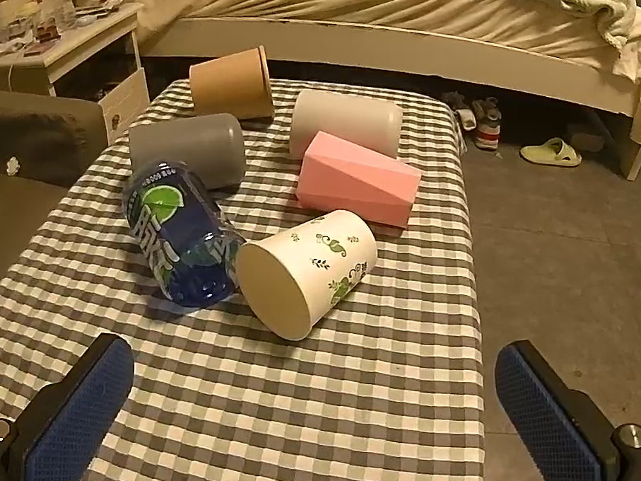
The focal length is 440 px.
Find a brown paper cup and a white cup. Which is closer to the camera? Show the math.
Brown paper cup: at (232, 85), depth ~ 46.1 cm
White cup: at (345, 124), depth ~ 40.0 cm
Depths: 40.0 < 46.1
Closer: white cup
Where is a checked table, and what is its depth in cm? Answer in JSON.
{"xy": [303, 446], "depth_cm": 23.5}
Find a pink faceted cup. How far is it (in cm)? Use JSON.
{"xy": [360, 181], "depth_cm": 35.1}
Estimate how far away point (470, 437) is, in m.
0.235
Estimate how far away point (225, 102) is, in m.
0.467
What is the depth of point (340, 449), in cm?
23.3
